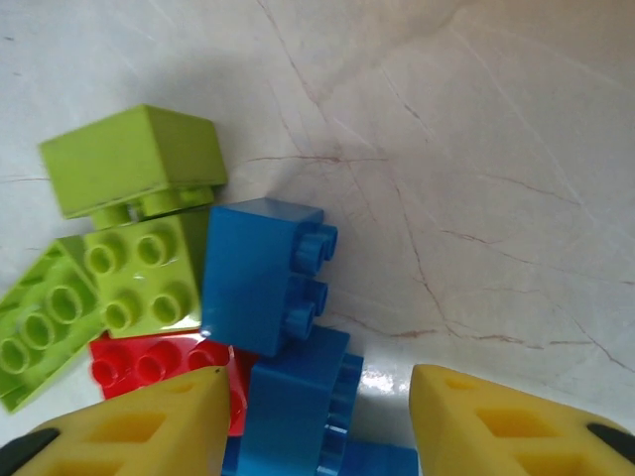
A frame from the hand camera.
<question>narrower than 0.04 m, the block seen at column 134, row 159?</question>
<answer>Yes</answer>
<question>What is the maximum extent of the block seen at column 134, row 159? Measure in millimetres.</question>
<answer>About 42 mm</answer>
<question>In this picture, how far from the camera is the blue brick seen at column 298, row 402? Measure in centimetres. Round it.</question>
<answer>About 9 cm</answer>
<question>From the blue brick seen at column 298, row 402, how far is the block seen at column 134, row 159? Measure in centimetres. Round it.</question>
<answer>About 7 cm</answer>
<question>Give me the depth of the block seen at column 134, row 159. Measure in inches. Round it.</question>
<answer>About 3 in</answer>
